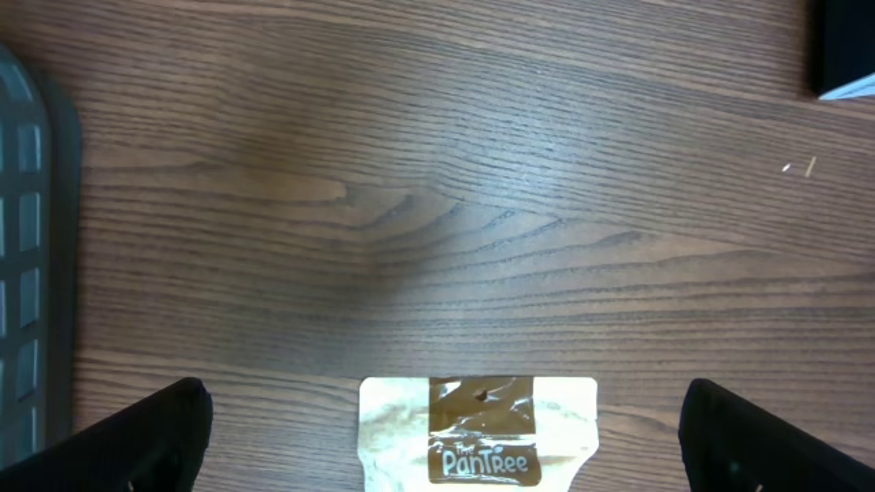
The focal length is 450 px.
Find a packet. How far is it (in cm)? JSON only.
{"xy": [462, 435], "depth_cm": 28.0}
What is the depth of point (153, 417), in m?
0.08
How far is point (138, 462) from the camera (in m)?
0.07
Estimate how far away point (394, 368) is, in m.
0.28
